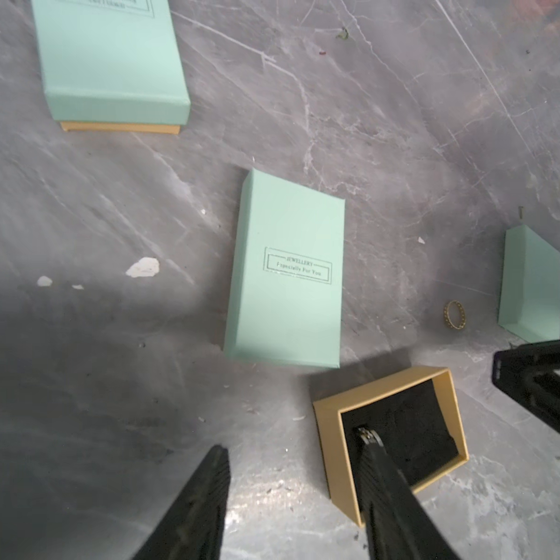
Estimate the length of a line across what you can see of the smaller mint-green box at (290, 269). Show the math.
Real size ≈ 7.7 cm
Edge pixels: (280, 362), (300, 185)
Apparent size = √((300 - 280)² + (362 - 185)²) = 178 px
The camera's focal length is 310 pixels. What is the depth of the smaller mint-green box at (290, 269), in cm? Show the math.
Distance = focal length × real size / apparent size = 310 × 7.7 / 178 = 13.4 cm
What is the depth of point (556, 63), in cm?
37.4
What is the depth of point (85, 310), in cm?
12.8
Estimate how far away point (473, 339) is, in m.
0.23
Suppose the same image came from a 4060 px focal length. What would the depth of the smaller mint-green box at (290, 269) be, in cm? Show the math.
Distance = focal length × real size / apparent size = 4060 × 7.7 / 178 = 175.6 cm
